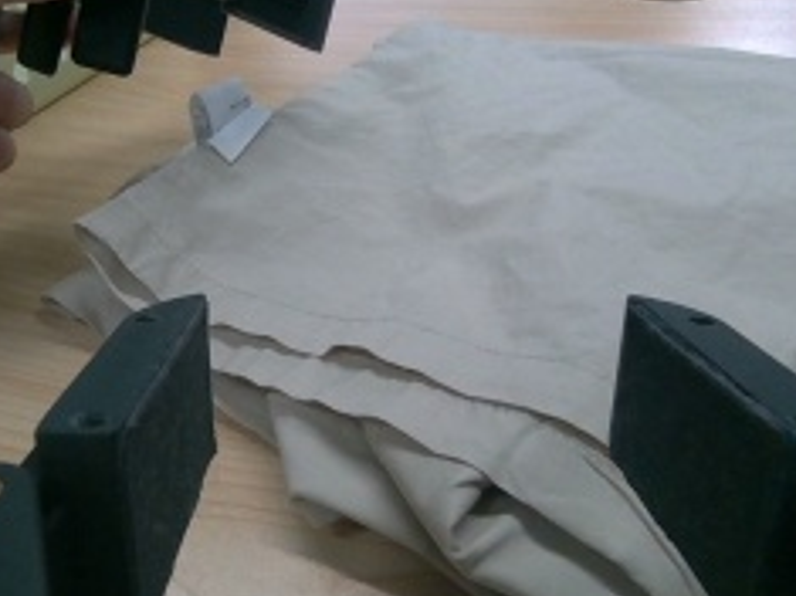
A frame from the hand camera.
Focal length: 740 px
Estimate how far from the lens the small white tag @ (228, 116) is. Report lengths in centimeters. That's 24.1cm.
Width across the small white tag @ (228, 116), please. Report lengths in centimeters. My estimate is 2.1cm.
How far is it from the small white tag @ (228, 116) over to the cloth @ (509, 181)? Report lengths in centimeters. Close to 9.3cm.
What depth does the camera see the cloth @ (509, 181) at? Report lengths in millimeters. Looks like 225mm.
